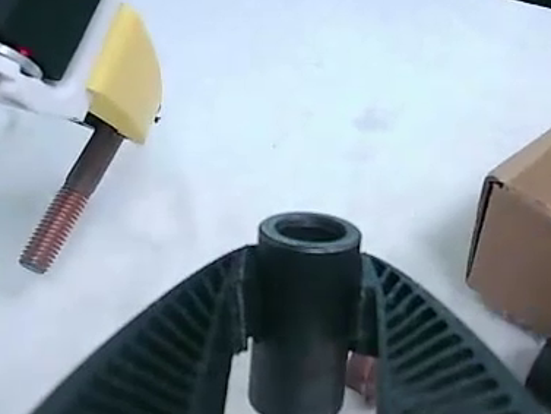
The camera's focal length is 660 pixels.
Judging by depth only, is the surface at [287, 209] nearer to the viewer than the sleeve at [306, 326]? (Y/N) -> N
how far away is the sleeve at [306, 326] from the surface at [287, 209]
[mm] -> 145
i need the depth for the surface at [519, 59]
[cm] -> 37.4
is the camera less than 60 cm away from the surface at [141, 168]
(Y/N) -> Y
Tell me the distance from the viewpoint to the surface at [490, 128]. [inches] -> 12.3
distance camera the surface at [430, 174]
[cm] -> 28.3
